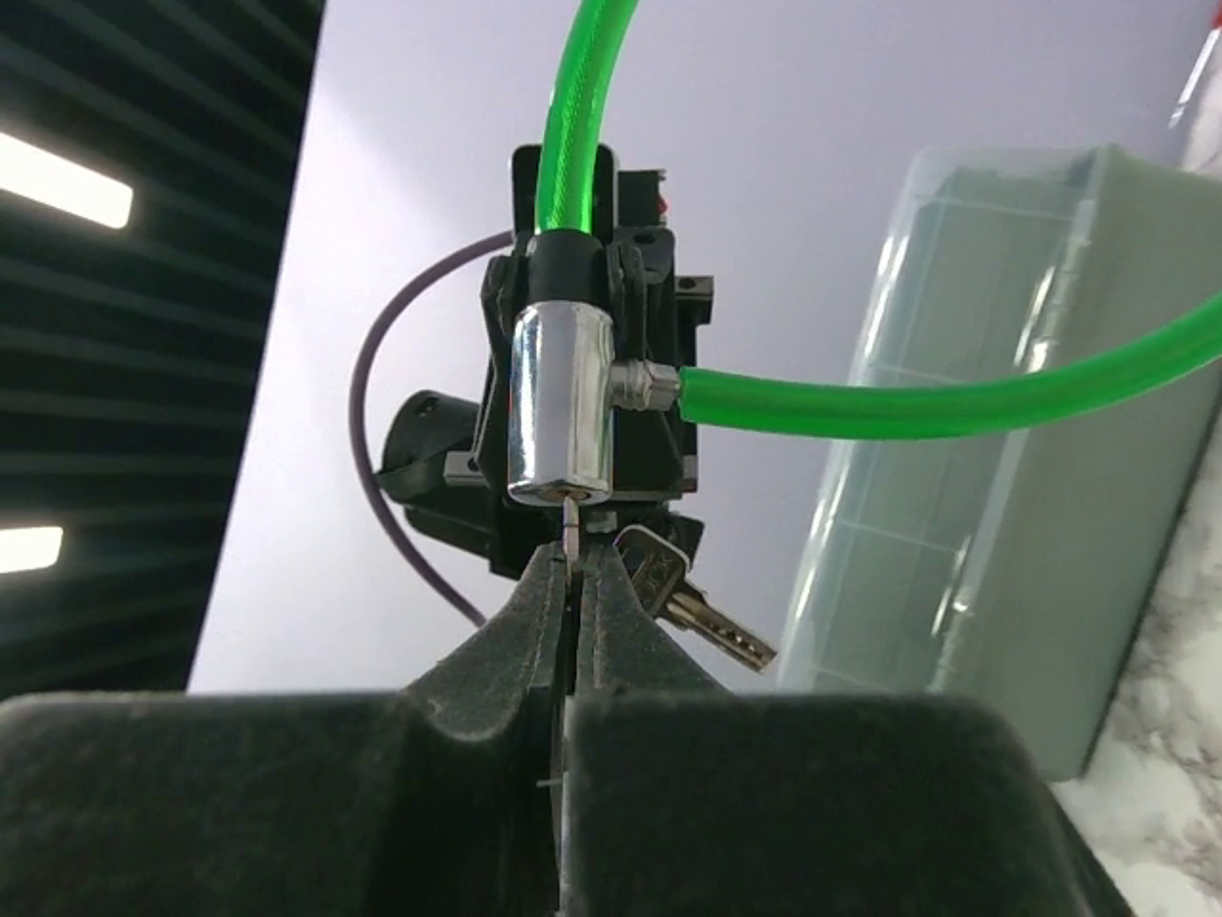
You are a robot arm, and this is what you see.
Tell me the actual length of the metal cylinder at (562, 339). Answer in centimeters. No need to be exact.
Approximately 4 centimeters.
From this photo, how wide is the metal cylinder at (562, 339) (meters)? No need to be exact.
About 0.02 meters, judging by the image.
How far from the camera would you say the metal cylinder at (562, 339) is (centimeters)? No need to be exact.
Maybe 15 centimeters.
